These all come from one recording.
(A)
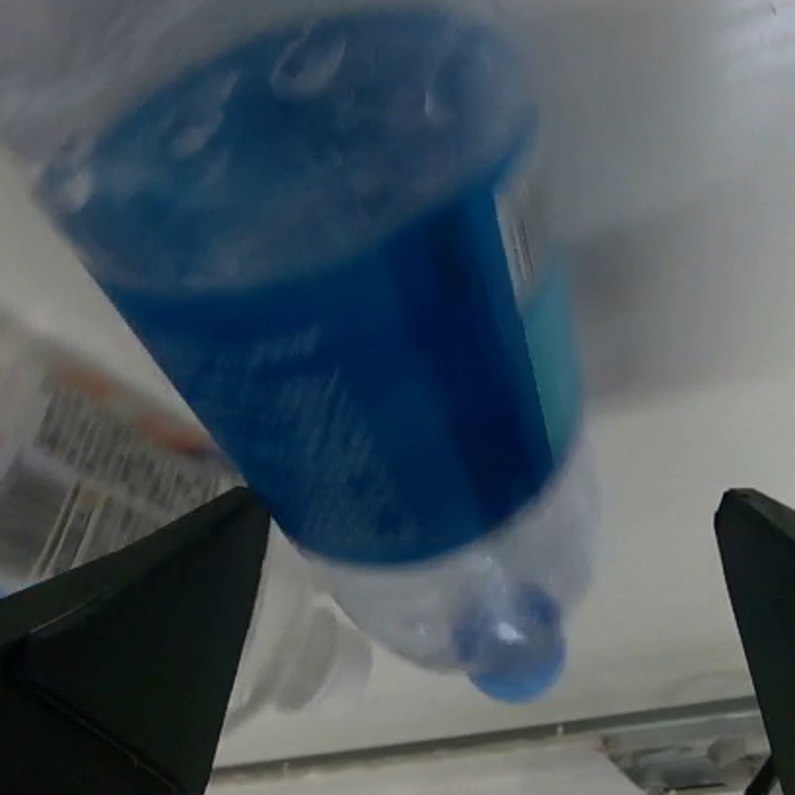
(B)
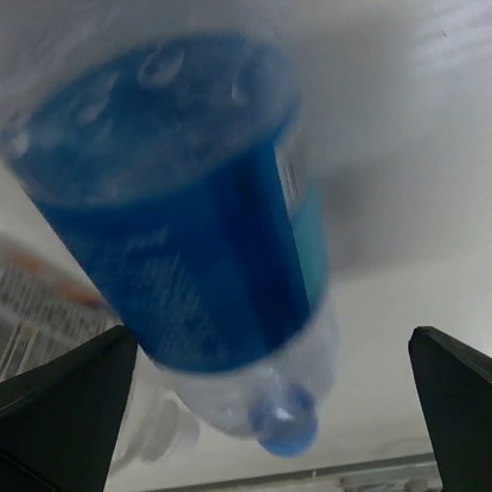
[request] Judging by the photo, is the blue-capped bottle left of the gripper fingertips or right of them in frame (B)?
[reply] left
